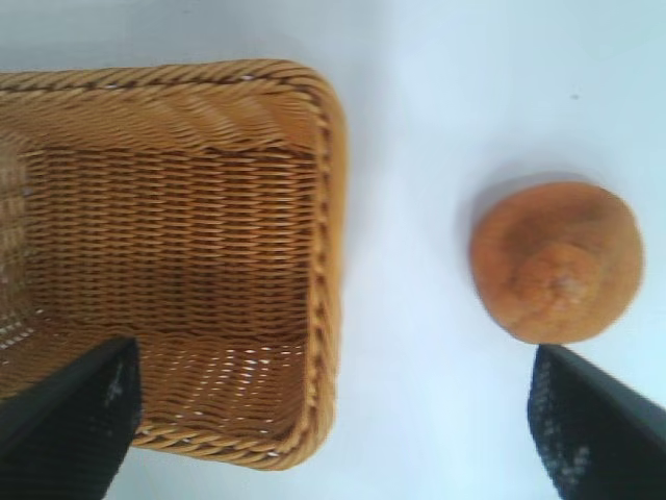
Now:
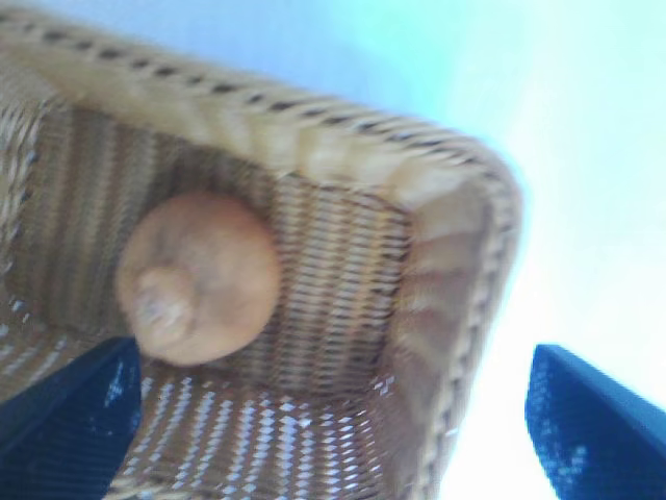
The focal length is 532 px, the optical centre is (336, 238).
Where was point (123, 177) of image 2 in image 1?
[87, 191]
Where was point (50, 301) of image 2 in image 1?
[60, 302]
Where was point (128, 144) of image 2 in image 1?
[84, 164]
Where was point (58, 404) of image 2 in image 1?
on the gripper
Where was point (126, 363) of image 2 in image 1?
on the gripper
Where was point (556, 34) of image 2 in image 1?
out of view
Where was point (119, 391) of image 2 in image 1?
on the gripper
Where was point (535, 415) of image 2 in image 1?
on the gripper
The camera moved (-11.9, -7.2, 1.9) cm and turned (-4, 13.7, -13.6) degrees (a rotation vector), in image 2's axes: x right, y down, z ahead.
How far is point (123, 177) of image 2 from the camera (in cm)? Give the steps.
Match in image 1: (87, 191)
Lens distortion: small
Without the rotation = (87, 191) rotated by (4, -13.7, 13.6) degrees = (-68, 59)
Disparity in x = -68 - 123 = -191 px
Pixels from centre = -68 - 336 = -404 px
Depth = (focal length * move right - pixels from centre * move ahead) / disparity = (532 * (-11.9) - (-404) * 1.9) / (-191) = (-6330.8 - (-767.6)) / (-191) = -5563.2 / (-191) = 29.1 cm
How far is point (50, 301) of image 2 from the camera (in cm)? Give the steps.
Match in image 1: (60, 302)
Lens distortion: small
Without the rotation = (60, 302) rotated by (4, -13.7, 13.6) degrees = (-131, 178)
Disparity in x = -131 - 50 = -181 px
Pixels from centre = -131 - 336 = -467 px
Depth = (focal length * move right - pixels from centre * move ahead) / disparity = (532 * (-11.9) - (-467) * 1.9) / (-181) = (-6330.8 - (-887.3)) / (-181) = -5443.5 / (-181) = 30.1 cm
